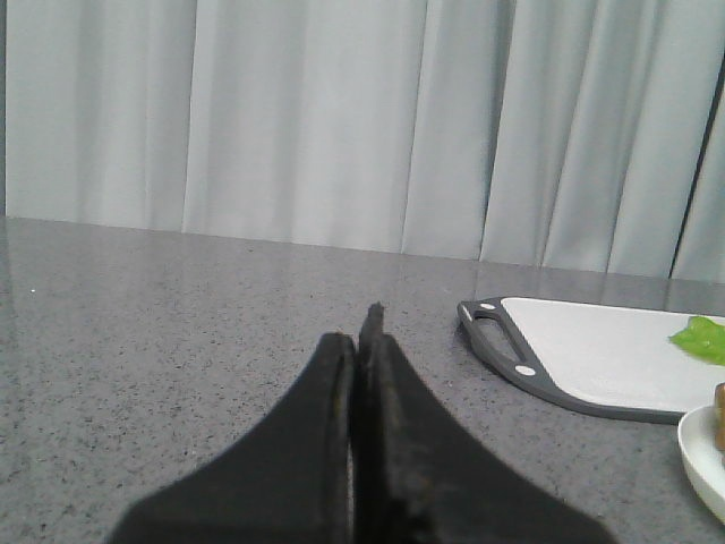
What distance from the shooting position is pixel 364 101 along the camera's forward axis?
2.461ft

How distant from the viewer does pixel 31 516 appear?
250mm

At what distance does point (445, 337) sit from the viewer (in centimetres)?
50.2

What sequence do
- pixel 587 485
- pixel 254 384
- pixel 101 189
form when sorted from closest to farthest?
pixel 587 485 < pixel 254 384 < pixel 101 189

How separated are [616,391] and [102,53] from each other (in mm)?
712

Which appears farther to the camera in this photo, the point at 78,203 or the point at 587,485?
the point at 78,203

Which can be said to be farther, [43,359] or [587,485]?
[43,359]

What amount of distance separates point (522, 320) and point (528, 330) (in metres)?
0.028

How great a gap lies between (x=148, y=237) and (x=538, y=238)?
0.547m

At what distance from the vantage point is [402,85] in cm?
74.6

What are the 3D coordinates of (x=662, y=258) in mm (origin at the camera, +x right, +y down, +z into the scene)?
(434, 18, 813)

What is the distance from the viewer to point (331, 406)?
0.089 meters

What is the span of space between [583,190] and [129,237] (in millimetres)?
630

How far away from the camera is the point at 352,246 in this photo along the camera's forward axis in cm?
80.2

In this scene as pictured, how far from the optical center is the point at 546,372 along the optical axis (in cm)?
43.3

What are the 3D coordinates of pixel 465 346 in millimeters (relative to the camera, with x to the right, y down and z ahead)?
(89, 87, 486)

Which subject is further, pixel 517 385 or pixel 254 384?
pixel 517 385

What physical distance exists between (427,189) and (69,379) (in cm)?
52.7

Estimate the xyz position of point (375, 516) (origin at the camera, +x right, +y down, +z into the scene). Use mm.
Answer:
(2, 36, 76)

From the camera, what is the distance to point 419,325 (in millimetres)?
524

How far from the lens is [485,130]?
2.505 ft

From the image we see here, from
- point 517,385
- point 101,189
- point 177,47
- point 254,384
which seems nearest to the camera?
point 254,384

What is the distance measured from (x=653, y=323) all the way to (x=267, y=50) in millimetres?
563
